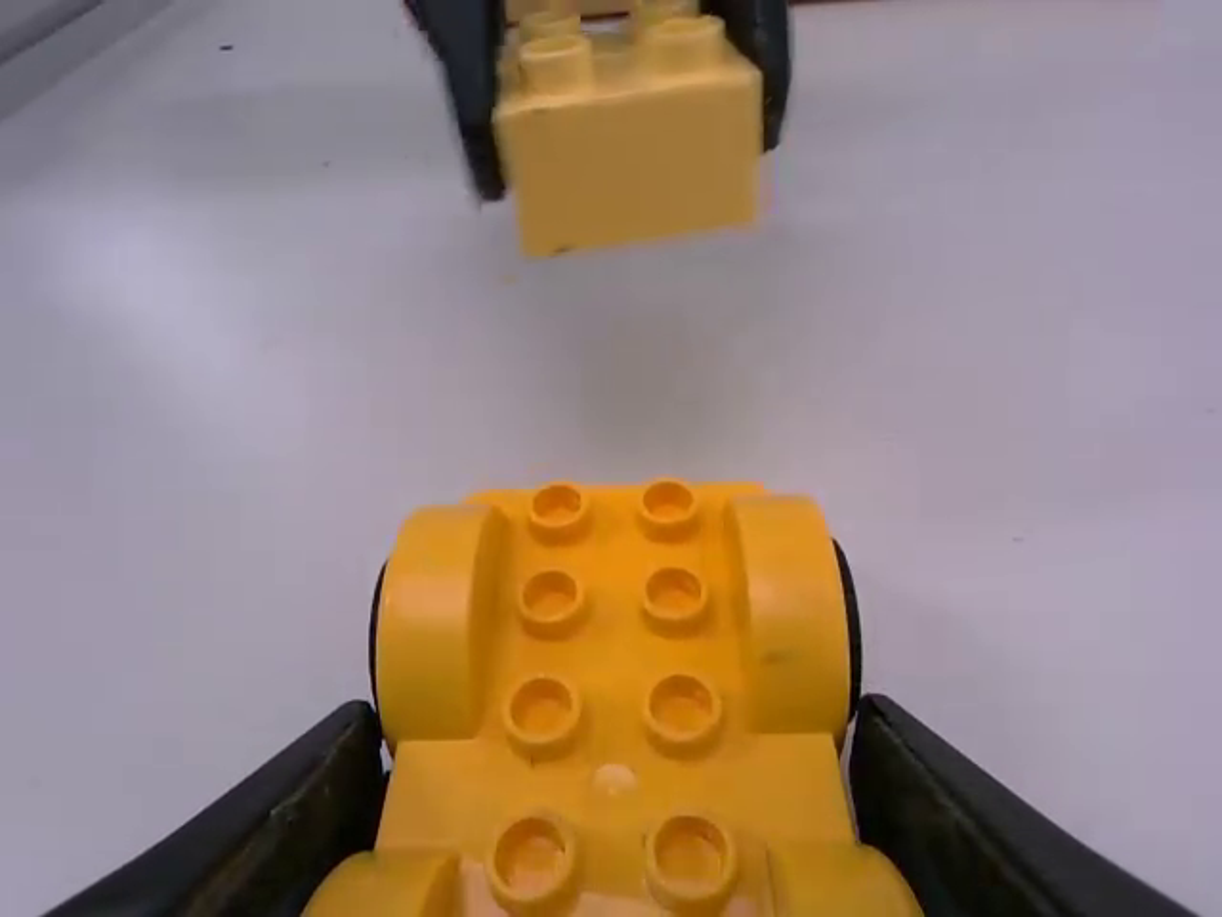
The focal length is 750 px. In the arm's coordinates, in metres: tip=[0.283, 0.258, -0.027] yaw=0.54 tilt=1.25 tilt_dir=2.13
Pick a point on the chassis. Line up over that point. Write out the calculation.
Chassis: at (611, 648)
Going straight down, the gripper lands at: (618, 742)
Error right in the picture ≈ 0.001 m
Error up in the picture ≈ 0.007 m
Picture right, in the arm's axes = (cos(yaw), sin(yaw)) = (cos(0.54), sin(0.54)) = (0.858, 0.514)
Picture up, in the arm's axes = (-sin(yaw), cos(yaw)) = (-0.514, 0.858)
Move = error right × picture right + error up × picture up = 0.001 × (0.858, 0.514) + 0.007 × (-0.514, 0.858) = (-0.003, 0.007) m
Target = tip + move = (0.283, 0.258) + (-0.003, 0.007) = (0.280, 0.265) m
Distance to move = √((-0.003)² + 0.007²) = 0.008 m
Lined up before moving (within 0.02 m)? 0.008 < 0.02, so yes
